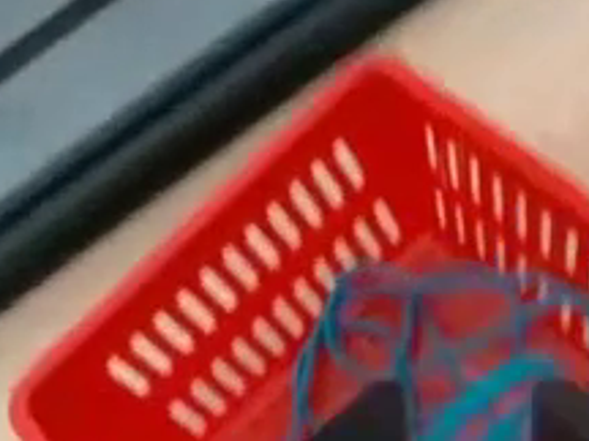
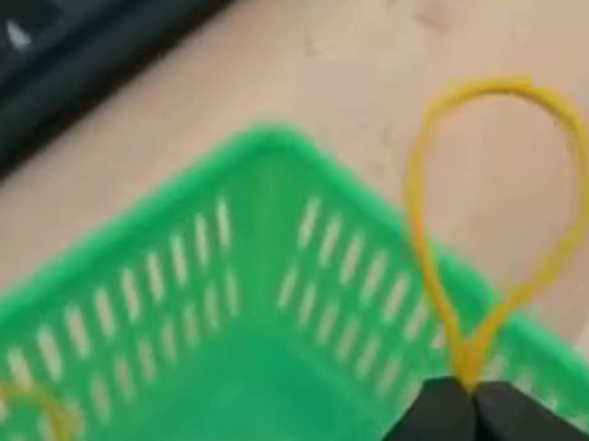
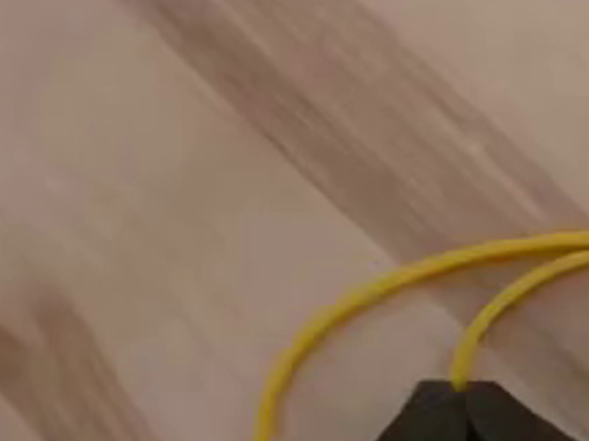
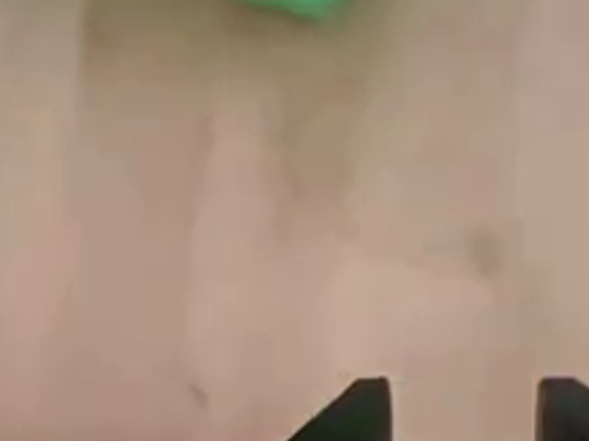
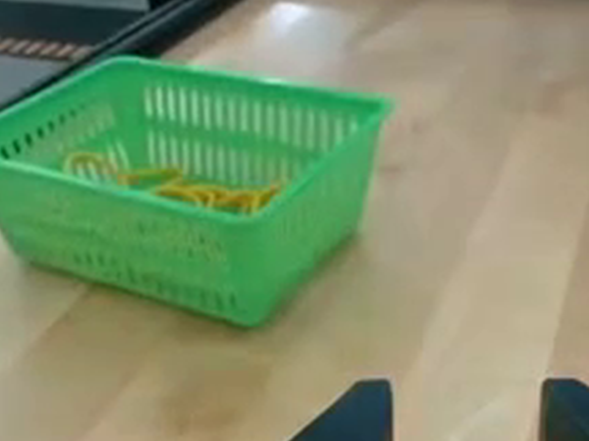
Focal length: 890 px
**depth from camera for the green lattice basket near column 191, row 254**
322mm

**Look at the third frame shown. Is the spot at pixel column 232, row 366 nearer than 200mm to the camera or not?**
Yes

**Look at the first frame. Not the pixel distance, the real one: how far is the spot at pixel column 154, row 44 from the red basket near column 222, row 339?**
1347mm

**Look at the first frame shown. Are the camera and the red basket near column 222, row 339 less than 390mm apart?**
Yes

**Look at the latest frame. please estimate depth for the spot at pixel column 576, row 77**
534mm

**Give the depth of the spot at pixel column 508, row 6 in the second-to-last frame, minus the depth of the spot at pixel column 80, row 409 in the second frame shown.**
61mm

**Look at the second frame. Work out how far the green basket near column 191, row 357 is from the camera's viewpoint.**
224mm

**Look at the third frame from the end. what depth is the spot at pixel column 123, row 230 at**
113mm

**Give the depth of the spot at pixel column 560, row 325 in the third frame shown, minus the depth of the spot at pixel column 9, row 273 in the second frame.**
-140mm

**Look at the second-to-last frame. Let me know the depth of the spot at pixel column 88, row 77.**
292mm

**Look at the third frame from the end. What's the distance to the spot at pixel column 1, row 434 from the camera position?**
107mm

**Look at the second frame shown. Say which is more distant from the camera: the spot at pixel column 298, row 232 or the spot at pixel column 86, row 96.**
The spot at pixel column 86, row 96

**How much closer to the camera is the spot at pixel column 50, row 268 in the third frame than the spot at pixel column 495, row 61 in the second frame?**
205mm

